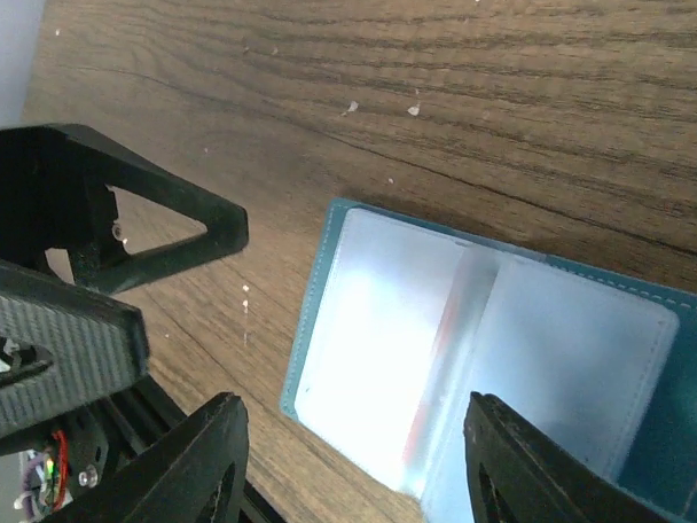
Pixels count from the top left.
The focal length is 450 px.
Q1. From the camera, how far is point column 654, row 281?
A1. 13.3 cm or so.

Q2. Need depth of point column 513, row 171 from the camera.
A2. It's 16.0 cm away.

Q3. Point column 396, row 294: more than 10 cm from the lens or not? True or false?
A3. True

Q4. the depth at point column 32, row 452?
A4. Close to 39.2 cm.

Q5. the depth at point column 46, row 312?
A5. Maybe 8.0 cm.

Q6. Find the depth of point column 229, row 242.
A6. 15.5 cm.

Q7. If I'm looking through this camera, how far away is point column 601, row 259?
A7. It's about 14.1 cm away.

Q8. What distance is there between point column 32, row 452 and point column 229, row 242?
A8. They're about 37.9 cm apart.

